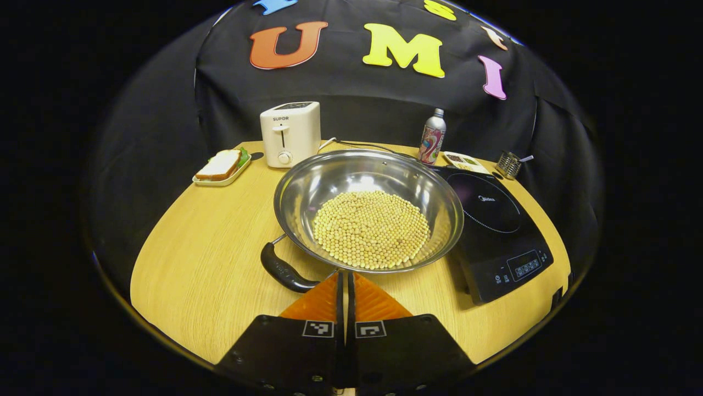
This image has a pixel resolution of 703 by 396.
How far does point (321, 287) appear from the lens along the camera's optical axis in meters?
0.12

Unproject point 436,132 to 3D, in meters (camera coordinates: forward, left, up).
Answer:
(0.396, -0.232, 0.206)

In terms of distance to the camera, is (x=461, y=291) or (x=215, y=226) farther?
(x=215, y=226)

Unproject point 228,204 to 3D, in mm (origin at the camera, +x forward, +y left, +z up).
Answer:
(291, 244, -8)

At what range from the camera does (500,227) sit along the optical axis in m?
0.22

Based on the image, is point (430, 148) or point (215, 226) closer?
point (215, 226)

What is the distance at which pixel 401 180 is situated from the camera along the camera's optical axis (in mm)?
317

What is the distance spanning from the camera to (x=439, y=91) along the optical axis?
0.53 meters

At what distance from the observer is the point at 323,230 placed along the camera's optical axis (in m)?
0.25

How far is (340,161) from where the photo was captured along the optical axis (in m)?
0.31

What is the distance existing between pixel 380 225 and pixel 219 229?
276mm

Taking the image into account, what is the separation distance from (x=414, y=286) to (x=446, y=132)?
726mm

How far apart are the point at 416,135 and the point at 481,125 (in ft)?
1.16

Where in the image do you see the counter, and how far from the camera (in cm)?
[203,247], 20.4 cm

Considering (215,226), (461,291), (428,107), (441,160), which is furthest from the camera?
(428,107)

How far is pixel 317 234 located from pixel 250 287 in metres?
0.13

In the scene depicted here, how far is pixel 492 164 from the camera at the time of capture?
55.0 cm

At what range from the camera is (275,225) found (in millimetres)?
265

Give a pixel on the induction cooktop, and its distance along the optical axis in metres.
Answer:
(497, 220), 0.236 metres

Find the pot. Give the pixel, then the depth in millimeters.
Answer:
(369, 212), 287 millimeters
